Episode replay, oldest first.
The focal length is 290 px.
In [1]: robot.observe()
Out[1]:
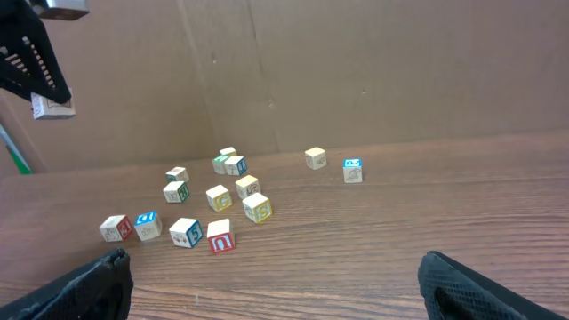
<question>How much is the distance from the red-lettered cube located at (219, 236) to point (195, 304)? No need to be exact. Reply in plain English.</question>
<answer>The red-lettered cube located at (219, 236) and point (195, 304) are 3 inches apart.</answer>
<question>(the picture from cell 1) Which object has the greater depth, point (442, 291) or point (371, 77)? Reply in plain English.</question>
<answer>Measured from the camera, the farther of point (442, 291) and point (371, 77) is point (371, 77).</answer>
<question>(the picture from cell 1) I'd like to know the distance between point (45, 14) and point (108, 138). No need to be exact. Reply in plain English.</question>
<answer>The real-world distance between point (45, 14) and point (108, 138) is approximately 20 inches.</answer>
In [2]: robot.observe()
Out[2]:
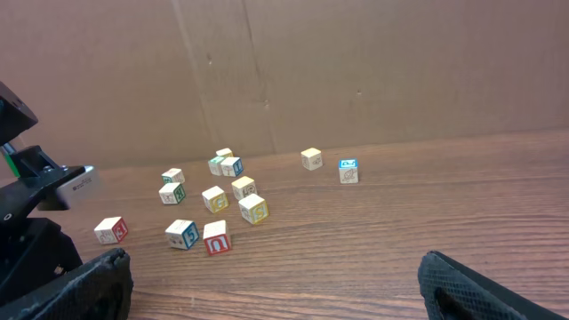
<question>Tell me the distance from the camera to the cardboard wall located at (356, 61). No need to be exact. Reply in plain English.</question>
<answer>Along the camera's viewing axis, the cardboard wall located at (356, 61) is 21 inches out.</answer>
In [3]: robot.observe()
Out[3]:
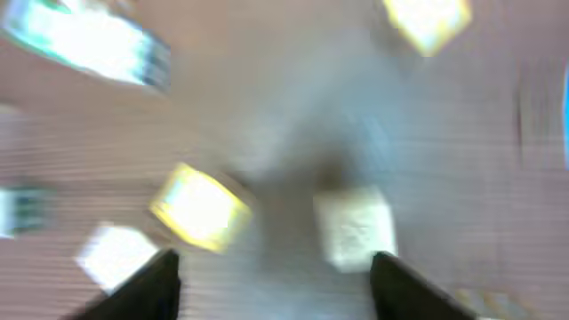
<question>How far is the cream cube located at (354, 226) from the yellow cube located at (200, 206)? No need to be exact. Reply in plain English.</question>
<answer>A string stretched from the cream cube located at (354, 226) to the yellow cube located at (200, 206) would measure 3 inches.</answer>
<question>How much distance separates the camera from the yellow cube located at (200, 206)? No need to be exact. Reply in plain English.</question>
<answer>The distance between the lens and the yellow cube located at (200, 206) is 6 inches.</answer>
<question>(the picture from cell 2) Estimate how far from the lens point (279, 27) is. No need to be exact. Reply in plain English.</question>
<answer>Point (279, 27) has a depth from the camera of 21 inches.</answer>
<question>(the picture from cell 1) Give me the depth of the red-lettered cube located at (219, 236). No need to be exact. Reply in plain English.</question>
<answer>The z-distance from the camera to the red-lettered cube located at (219, 236) is 15 inches.</answer>
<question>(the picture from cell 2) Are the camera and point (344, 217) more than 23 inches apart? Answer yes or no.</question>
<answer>No</answer>
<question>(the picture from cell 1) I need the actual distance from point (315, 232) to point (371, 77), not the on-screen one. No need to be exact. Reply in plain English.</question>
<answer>The straight-line distance between point (315, 232) and point (371, 77) is 13 inches.</answer>
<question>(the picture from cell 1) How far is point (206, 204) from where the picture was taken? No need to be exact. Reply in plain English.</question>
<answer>Looking through the camera, point (206, 204) is about 20 inches away.</answer>
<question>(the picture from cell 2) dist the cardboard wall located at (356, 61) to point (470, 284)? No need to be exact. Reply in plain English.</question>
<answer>The segment joining the cardboard wall located at (356, 61) and point (470, 284) has a length of 21 inches.</answer>
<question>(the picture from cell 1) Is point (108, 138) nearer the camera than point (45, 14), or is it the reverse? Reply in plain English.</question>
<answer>In the depth comparison of point (108, 138) and point (45, 14), the closer one is point (45, 14).</answer>
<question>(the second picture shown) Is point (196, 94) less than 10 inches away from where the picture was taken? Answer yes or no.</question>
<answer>No</answer>
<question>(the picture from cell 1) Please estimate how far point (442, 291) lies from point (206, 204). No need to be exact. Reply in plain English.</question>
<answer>The distance from point (442, 291) to point (206, 204) is 18 inches.</answer>
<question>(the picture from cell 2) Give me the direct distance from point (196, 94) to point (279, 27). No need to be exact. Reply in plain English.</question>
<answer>Measured point to point, point (196, 94) and point (279, 27) are 9 inches apart.</answer>
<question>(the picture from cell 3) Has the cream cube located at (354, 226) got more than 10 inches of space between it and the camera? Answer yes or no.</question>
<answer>No</answer>
